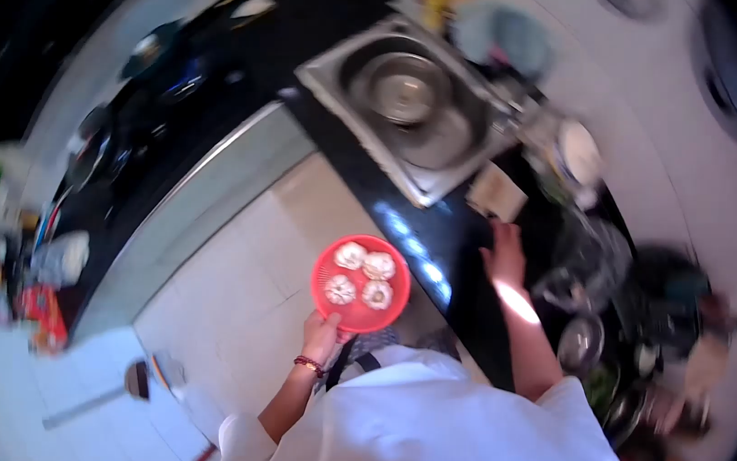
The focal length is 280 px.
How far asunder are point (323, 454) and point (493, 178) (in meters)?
0.654

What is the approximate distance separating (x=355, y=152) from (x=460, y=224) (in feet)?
1.011

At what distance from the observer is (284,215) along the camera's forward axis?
1.435 metres

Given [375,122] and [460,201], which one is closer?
[460,201]

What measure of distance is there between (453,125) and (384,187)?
34.0 cm

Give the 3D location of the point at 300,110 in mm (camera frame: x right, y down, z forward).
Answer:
(-180, -325, 692)

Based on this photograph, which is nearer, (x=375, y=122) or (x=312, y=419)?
(x=312, y=419)

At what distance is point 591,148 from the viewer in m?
0.486

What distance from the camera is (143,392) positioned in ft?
3.487

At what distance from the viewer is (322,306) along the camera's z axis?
495 mm

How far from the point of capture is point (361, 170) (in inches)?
26.42

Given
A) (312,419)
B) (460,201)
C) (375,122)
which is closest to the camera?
(312,419)

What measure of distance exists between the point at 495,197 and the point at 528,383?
0.436 metres

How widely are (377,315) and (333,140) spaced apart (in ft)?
1.428

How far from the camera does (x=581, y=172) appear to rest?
488mm

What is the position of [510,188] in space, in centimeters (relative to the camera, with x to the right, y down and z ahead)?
(34.9, -10.7, 62.2)

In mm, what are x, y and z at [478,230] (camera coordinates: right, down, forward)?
(269, -2, 646)

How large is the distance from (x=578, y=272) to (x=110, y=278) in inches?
63.74

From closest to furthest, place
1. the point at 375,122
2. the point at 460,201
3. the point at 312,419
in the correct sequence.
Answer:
the point at 312,419 → the point at 460,201 → the point at 375,122

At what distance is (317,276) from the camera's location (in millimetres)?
503

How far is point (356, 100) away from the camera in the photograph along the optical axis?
776 millimetres

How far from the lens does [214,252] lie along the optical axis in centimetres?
143.4
